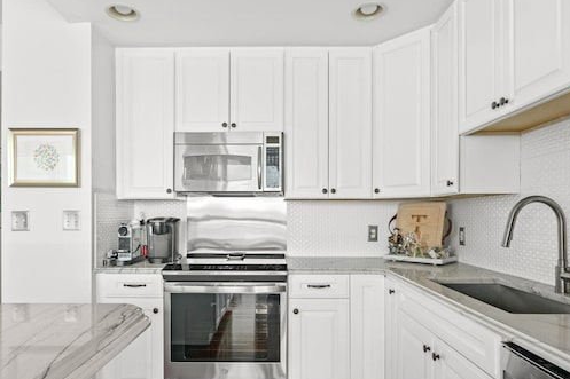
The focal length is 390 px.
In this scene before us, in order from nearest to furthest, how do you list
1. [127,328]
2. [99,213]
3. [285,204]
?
[127,328] → [99,213] → [285,204]

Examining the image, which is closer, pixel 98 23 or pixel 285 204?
pixel 98 23

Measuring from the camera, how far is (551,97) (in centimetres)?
140

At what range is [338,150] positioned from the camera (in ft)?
9.12

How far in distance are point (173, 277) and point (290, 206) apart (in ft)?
3.48

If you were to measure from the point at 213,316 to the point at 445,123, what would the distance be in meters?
1.77

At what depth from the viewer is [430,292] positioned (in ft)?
5.63

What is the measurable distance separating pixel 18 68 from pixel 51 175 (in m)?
0.70

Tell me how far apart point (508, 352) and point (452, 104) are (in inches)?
55.3

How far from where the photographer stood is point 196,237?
9.87 ft

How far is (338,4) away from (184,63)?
1149 mm

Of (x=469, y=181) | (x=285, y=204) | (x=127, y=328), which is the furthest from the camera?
(x=285, y=204)

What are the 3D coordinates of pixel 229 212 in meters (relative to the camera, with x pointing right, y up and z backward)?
(-0.43, -0.18, -3.02)

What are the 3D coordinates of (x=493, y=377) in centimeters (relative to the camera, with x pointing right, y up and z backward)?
(65, -59, -123)

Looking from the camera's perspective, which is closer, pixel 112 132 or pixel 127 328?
pixel 127 328

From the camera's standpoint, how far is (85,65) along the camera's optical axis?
96.2 inches

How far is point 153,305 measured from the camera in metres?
2.42

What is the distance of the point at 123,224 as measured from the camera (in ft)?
8.71

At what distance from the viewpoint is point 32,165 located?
240 cm

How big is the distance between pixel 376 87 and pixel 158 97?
59.9 inches

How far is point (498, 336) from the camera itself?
3.97 feet

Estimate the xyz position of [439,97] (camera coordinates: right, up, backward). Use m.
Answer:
(0.90, 0.53, -2.35)

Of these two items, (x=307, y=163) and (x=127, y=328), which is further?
(x=307, y=163)
